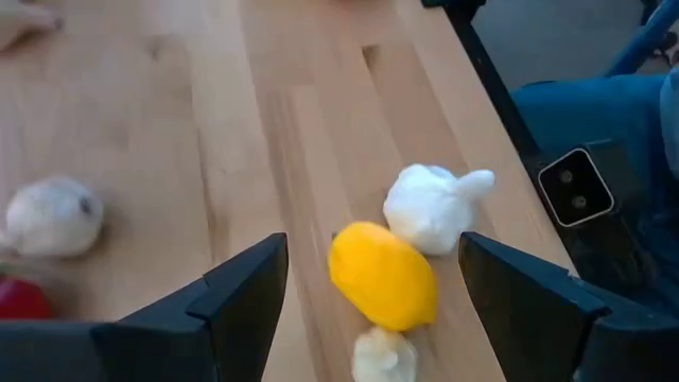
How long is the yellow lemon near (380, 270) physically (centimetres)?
6.8 cm
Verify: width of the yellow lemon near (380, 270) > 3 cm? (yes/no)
yes
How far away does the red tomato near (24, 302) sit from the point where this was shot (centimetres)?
16.1 cm
